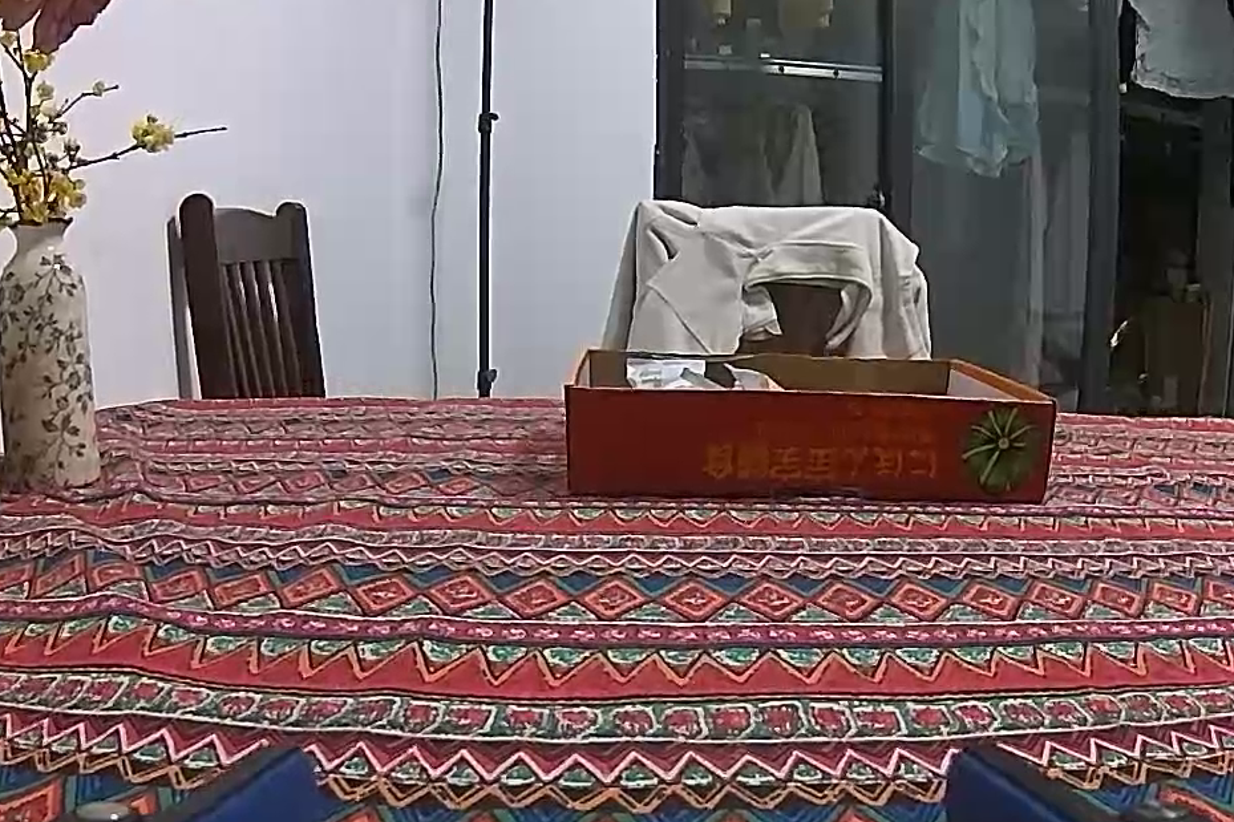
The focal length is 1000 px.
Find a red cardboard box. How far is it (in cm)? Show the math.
Location: (852, 429)
Edge pixels: (565, 422), (1052, 430)
Size in pixels = sqrt((1052 - 565)**2 + (430 - 422)**2) = 487 px
Actual size ~ 32.0 cm
Depth = focal length * actual size / size in pixels = 1000 * 32.0 / 487 = 65.7 cm
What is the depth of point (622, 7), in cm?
202.3
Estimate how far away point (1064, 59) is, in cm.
244.5
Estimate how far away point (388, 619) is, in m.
0.420
